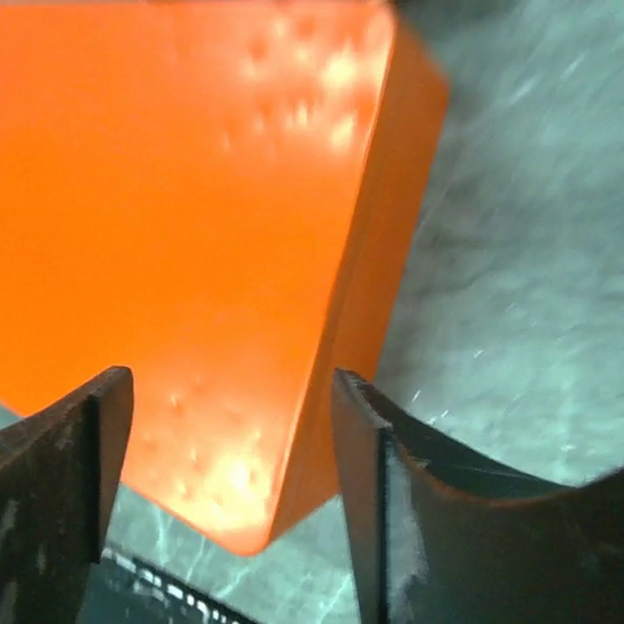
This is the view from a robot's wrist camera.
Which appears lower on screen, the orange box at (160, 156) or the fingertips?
the fingertips
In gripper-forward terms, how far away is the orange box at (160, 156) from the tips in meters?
0.106 m
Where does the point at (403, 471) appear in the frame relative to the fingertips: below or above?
below
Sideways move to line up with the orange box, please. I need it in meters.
0.031 m left
